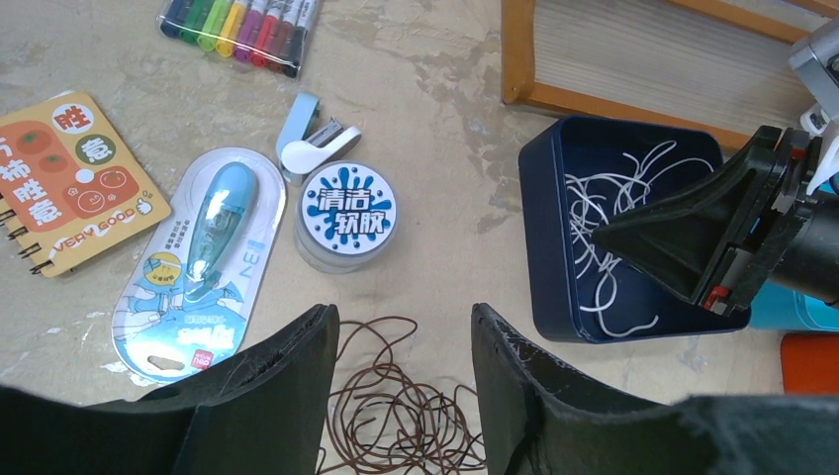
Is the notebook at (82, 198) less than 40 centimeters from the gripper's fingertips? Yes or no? Yes.
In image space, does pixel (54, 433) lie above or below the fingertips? Below.
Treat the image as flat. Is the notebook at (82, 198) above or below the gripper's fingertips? Above.
